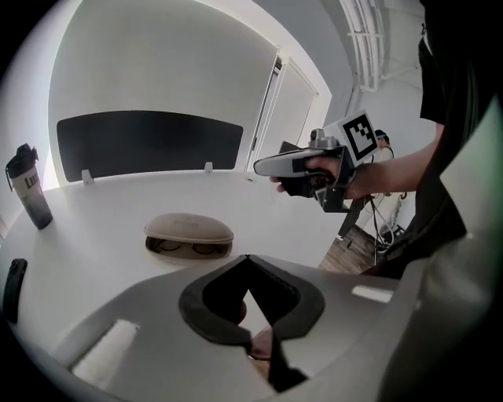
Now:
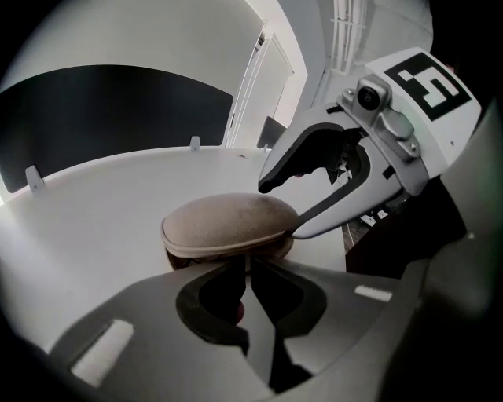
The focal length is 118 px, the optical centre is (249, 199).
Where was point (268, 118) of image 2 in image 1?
[284, 143]
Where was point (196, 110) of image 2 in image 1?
[210, 141]
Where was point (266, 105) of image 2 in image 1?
[290, 128]
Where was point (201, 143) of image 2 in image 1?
[214, 167]
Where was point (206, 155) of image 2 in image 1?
[217, 177]
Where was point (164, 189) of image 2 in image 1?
[170, 203]
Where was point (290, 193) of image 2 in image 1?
[277, 219]
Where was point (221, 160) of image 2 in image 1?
[228, 183]
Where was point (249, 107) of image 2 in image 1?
[271, 131]
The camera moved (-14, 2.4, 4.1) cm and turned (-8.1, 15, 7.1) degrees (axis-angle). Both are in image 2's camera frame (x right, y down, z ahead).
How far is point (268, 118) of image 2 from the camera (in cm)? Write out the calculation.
In image 1: (284, 143)
Lens distortion: too large to triangulate
Depth by eye ≈ 72.2 cm
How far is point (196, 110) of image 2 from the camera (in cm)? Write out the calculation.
In image 1: (210, 141)
Lens distortion: too large to triangulate
Depth by eye ≈ 34.5 cm
